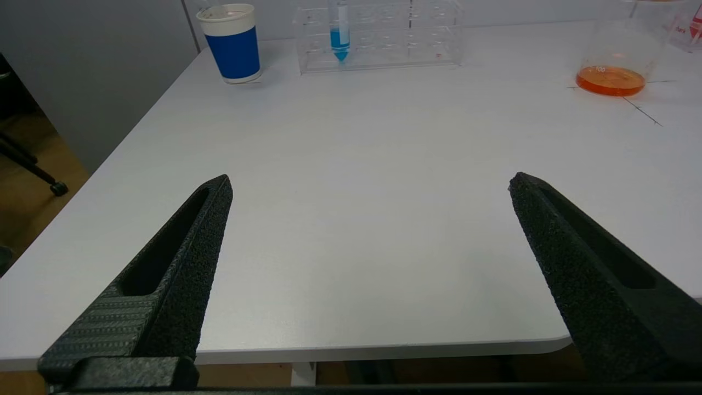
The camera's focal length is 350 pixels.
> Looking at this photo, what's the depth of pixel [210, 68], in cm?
From the viewpoint of this photo, pixel [210, 68] is 57.6 cm away.
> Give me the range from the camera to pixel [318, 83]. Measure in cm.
Seen from the camera, pixel [318, 83] lies at a depth of 49.8 cm.
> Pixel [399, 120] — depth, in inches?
From the lens, pixel [399, 120] is about 15.8 in away.
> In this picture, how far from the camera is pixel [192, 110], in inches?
From where the picture was taken, pixel [192, 110] is about 18.2 in away.
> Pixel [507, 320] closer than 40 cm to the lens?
yes
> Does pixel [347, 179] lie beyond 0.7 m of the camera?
no
